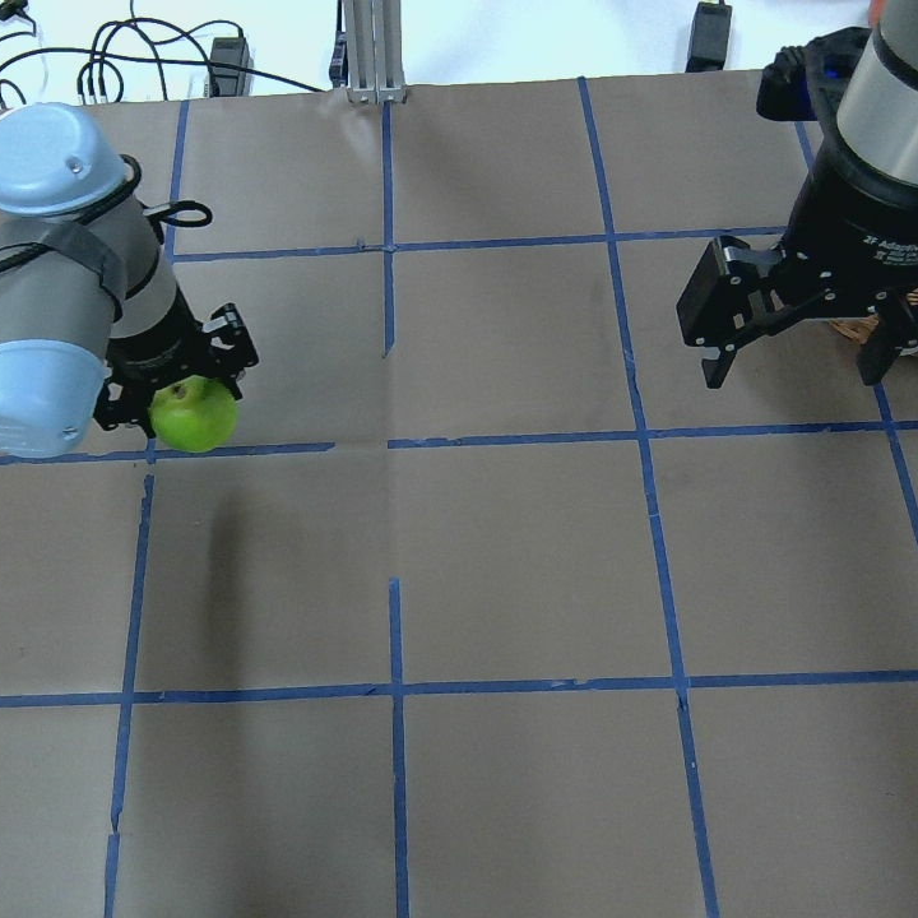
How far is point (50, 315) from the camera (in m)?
0.49
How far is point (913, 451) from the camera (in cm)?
84.9
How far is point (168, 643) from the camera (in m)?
0.81
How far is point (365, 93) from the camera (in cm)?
104.9
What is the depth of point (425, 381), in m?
0.91
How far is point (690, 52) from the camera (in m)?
1.16
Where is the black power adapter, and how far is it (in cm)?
(709, 41), 115.4 cm
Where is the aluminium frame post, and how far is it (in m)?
(375, 69), 1.026 m
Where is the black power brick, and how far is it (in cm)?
(225, 82), 116.3 cm
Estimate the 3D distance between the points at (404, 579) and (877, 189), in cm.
53.4
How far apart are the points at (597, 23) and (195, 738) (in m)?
1.05
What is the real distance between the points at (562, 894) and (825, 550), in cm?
38.8
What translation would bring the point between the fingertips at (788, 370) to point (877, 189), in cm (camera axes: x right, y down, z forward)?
-3.4, -6.2, -15.5
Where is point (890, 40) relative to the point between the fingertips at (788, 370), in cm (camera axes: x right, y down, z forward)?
-4.9, -11.0, -18.9
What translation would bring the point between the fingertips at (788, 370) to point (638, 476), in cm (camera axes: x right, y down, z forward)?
0.5, 7.0, 32.2
